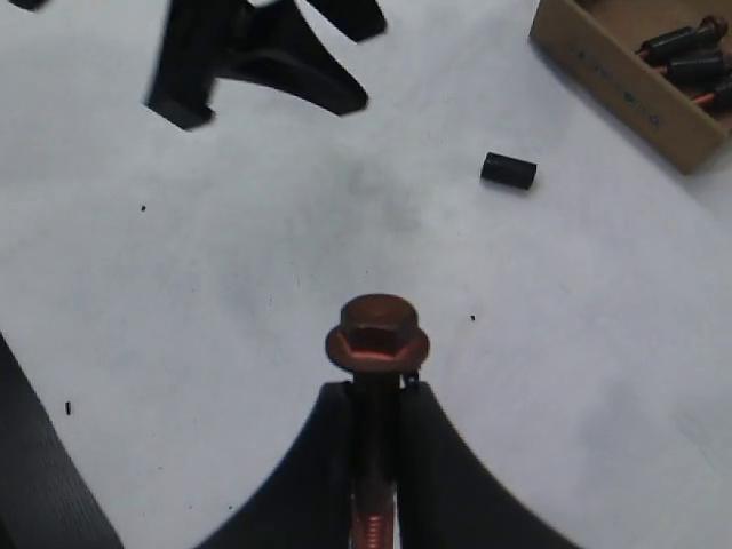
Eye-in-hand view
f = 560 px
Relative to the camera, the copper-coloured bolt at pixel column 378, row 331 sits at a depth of 0.10 meters.
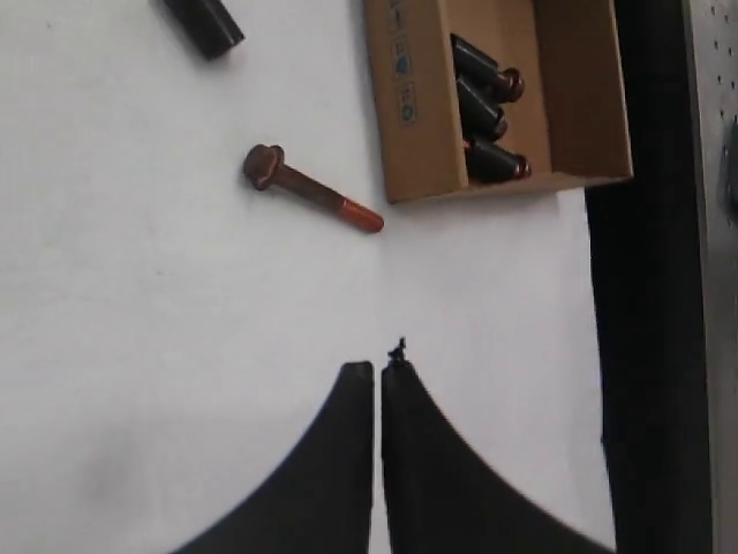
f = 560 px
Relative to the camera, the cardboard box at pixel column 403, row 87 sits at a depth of 0.26 meters.
